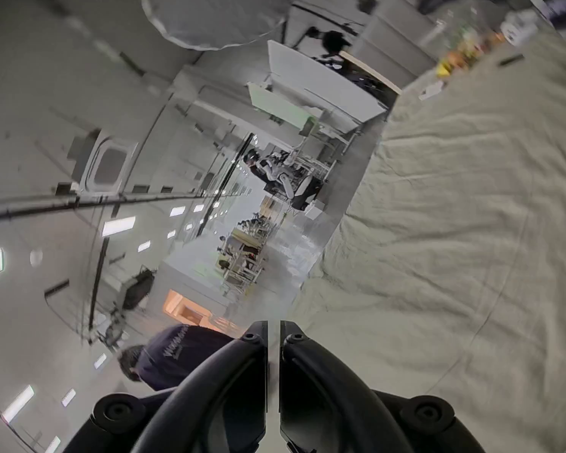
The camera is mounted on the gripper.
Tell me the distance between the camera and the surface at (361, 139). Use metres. 3.10 metres.
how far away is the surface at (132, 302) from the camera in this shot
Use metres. 5.59 metres.
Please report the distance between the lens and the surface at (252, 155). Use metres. 4.13 metres.
